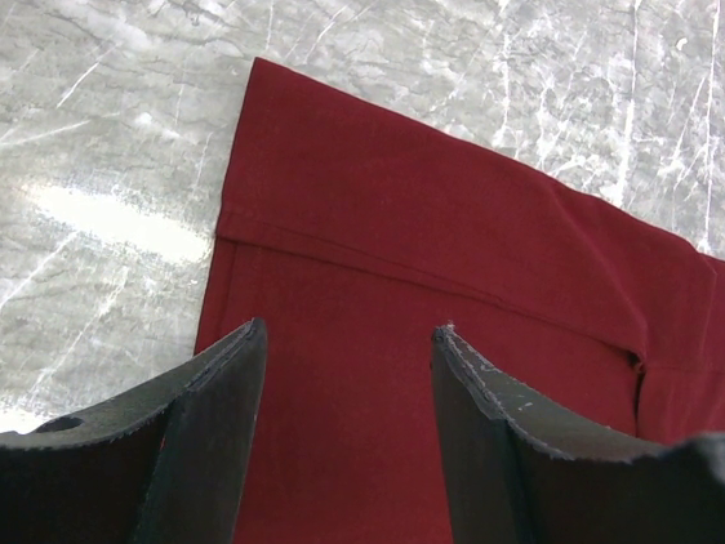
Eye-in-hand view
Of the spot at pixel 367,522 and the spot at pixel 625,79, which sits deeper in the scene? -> spot at pixel 625,79
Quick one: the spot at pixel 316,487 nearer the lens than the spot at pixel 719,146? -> yes
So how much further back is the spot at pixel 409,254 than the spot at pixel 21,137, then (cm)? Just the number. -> 7.5
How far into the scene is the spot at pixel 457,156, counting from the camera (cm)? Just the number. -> 33.7
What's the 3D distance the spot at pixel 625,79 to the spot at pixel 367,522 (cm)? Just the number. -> 39.3
